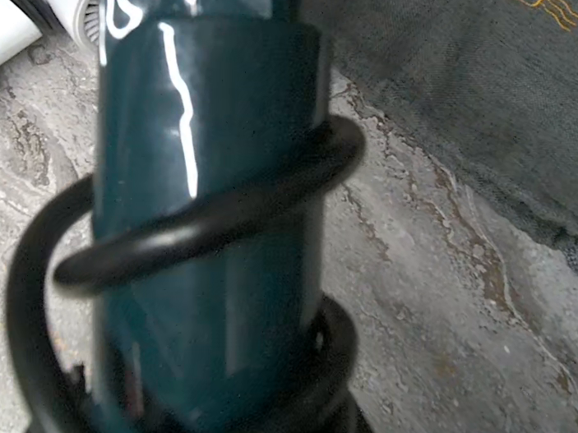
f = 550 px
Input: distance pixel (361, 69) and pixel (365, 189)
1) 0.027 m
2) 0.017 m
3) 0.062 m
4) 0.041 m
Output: 3
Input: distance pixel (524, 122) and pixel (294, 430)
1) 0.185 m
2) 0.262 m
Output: 2
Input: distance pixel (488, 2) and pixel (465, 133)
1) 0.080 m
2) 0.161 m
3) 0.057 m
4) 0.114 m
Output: 1
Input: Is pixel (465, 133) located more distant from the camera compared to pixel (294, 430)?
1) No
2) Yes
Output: 2
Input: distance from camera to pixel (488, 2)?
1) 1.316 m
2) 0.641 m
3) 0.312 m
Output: 3
